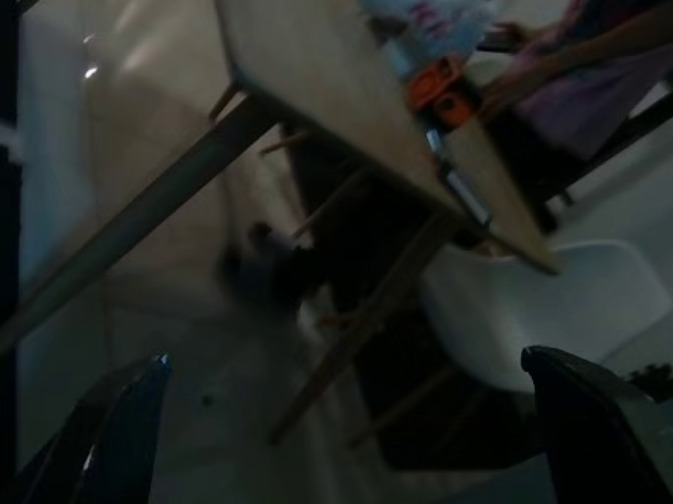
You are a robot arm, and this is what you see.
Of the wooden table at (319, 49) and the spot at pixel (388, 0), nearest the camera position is the wooden table at (319, 49).
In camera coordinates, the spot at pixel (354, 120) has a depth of 71.7 centimetres.
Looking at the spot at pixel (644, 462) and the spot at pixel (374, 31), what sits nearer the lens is the spot at pixel (644, 462).
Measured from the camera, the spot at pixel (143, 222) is 70.8 centimetres away.
